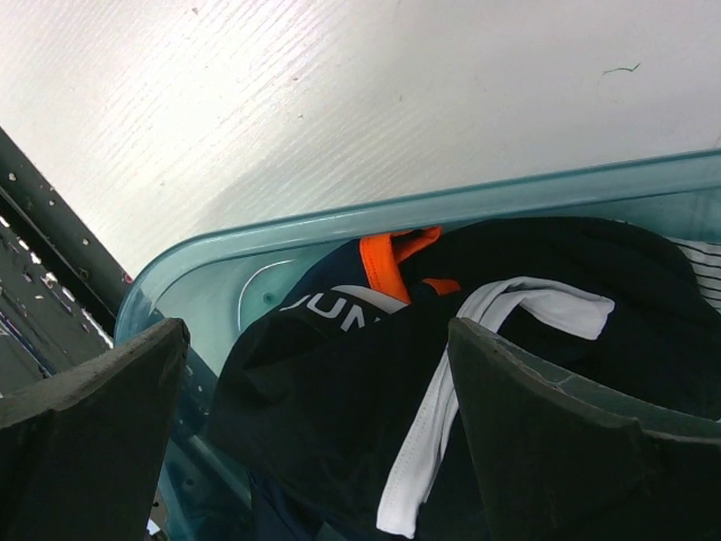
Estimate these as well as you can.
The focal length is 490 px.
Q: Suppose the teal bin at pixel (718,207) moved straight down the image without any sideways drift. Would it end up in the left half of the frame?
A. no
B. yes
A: A. no
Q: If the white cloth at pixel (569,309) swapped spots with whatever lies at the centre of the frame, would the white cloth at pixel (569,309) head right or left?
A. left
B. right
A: A. left
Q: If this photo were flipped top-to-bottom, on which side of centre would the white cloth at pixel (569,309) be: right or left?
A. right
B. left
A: A. right
